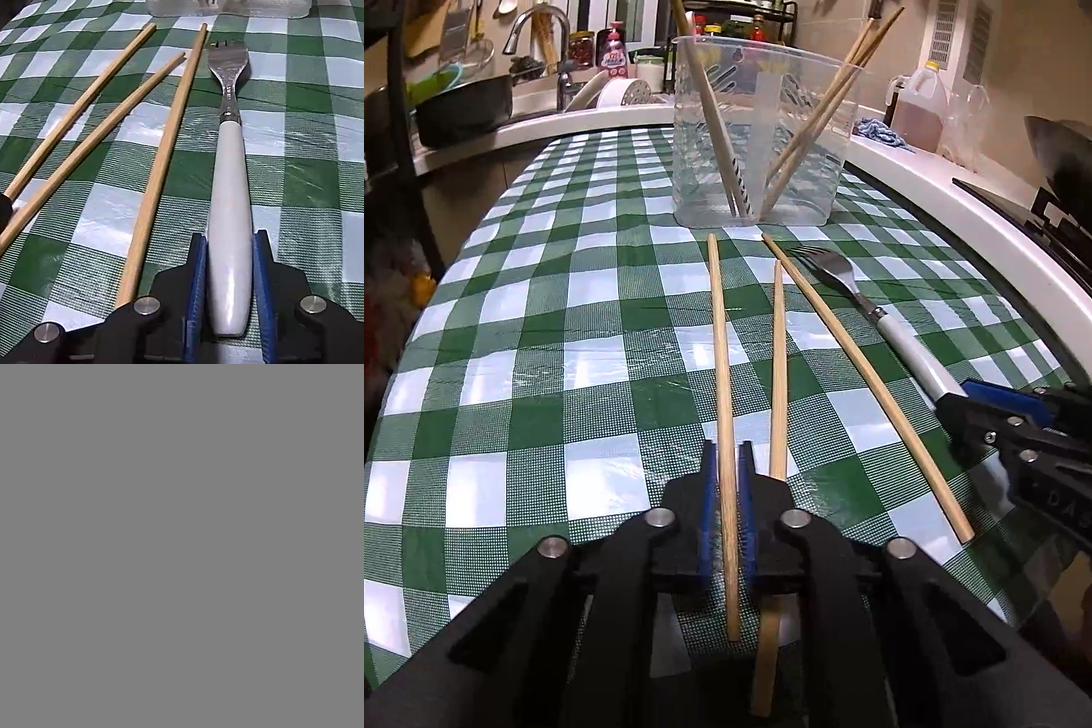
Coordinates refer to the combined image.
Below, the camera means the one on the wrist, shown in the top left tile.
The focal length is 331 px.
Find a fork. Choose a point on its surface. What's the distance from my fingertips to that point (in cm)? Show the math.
Where the fingertips would meet: pixel (230, 254), depth ≈ 12.9 cm
Fork: pixel (229, 188), depth ≈ 13.5 cm
Forward = object depth − fingertip depth = 13.5 − 12.9 = 0.6 cm
Right of the fingertips ≈ 0.0 cm
Down from the fingertips ≈ -2.6 cm
Straight-line distance = √(forward² + right² + down²) = √(0.6² + 0.0² + (-2.6)²) = 2.7 cm
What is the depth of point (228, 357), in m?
0.104
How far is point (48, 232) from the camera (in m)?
0.136
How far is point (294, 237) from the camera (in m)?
0.132
